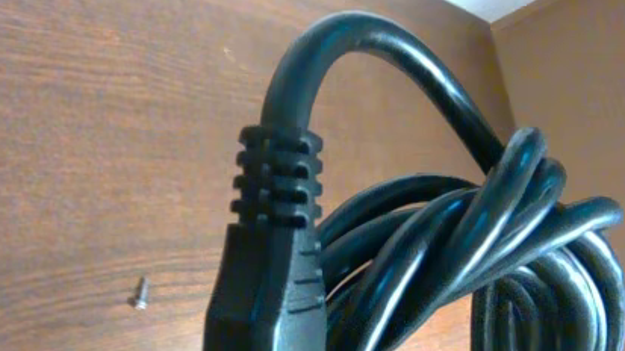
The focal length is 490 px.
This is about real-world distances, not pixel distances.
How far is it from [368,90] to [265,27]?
17.0 cm

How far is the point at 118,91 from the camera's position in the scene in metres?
0.38

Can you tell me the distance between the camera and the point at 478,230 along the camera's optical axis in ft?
0.29

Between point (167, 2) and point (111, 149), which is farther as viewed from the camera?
point (167, 2)

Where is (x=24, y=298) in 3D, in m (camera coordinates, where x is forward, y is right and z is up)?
(0.294, -0.179, -0.077)

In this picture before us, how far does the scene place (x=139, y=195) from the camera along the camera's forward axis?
370 mm

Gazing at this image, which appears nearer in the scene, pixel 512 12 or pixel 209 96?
pixel 209 96

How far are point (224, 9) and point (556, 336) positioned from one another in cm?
44.8

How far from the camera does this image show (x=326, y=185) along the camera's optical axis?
52.8 cm

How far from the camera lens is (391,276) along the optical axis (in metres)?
0.08

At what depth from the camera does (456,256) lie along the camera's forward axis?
85mm

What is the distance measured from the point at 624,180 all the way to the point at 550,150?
5.36 inches

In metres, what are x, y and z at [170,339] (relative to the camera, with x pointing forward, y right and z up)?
(0.355, -0.106, -0.122)

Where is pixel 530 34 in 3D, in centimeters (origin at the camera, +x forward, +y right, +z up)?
(98.4, 42.3, 27.4)

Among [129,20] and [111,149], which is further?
[129,20]

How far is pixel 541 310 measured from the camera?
116 millimetres

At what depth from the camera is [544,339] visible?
11.9cm

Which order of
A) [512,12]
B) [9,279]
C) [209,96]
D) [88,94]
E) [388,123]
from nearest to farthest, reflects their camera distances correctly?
[9,279], [88,94], [209,96], [388,123], [512,12]

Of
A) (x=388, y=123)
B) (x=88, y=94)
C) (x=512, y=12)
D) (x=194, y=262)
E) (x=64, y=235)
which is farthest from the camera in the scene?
(x=512, y=12)

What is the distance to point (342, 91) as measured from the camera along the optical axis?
0.59 meters

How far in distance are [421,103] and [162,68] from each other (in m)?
0.42

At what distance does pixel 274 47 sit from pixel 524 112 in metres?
0.64

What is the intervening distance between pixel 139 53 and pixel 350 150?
26.0 cm
